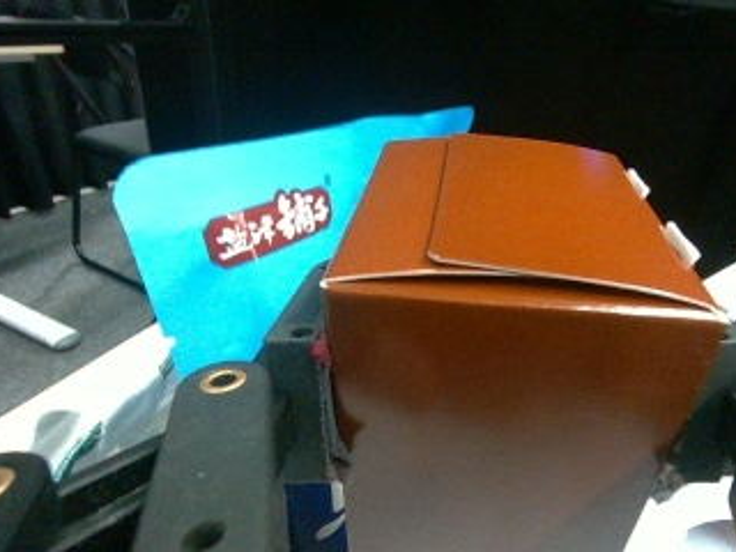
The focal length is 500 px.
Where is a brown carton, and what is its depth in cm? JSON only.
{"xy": [525, 320], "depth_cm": 6.6}
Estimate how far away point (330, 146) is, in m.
0.14
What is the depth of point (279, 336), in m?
0.07
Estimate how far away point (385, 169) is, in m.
0.10
